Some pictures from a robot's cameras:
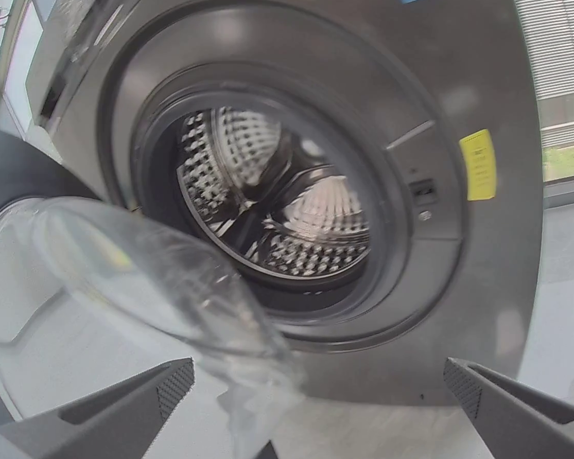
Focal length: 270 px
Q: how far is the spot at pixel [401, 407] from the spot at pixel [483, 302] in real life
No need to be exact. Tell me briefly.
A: 14 inches or so.
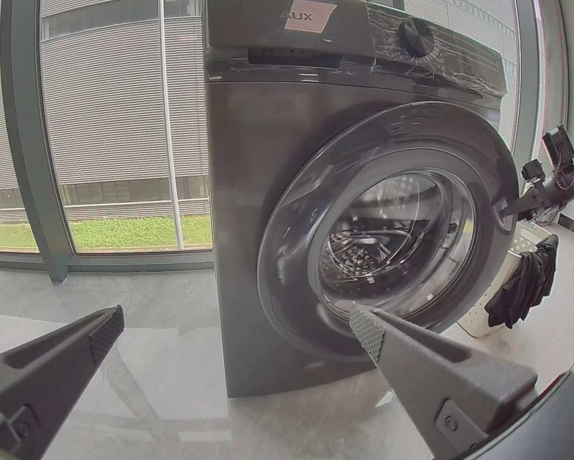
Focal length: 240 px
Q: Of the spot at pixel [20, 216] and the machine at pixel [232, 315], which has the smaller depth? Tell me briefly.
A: Looks like the machine at pixel [232, 315].
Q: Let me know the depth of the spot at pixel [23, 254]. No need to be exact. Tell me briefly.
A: About 31 inches.
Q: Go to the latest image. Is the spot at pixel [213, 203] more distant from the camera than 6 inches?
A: yes
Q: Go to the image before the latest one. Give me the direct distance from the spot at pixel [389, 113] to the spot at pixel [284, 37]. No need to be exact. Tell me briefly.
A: Roughly 4 inches.
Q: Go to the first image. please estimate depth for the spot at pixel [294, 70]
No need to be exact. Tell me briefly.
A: 7 inches from the camera.
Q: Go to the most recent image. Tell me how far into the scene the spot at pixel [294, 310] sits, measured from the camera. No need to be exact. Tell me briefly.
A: Looks like 15 inches.
